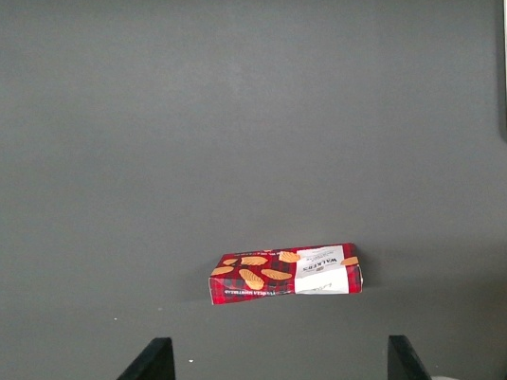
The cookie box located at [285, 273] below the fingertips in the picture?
No.
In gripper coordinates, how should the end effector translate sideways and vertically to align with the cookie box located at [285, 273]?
13mm to the left; 76mm down.
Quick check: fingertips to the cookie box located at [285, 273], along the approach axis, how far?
Around 340mm.
